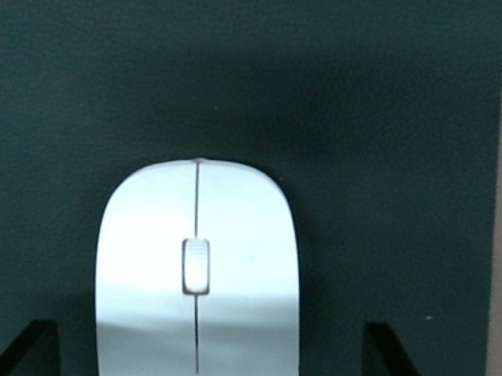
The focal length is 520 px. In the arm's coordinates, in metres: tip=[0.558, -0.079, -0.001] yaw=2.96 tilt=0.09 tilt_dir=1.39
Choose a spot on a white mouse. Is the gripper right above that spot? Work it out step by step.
White mouse: pixel (196, 311)
Going straight down, the gripper lands at: (210, 351)
Offset right in the picture ≈ -0.003 m
Offset up in the picture ≈ 0.021 m
Picture right, in the arm's axes = (cos(yaw), sin(yaw)) = (cos(2.96), sin(2.96)) = (-0.984, 0.181)
Picture up, in the arm's axes = (-sin(yaw), cos(yaw)) = (-0.181, -0.984)
Move = offset right × picture right + offset up × picture up = -0.003 × (-0.984, 0.181) + 0.021 × (-0.181, -0.984) = (-0.001, -0.021) m
Target = tip + move = (0.558, -0.079) + (-0.001, -0.021) = (0.557, -0.100) m
Length of the move = √((-0.001)² + (-0.021)²) = 0.021 m
Lined up (within 0.02 m)? 0.021 ≥ 0.02, so no
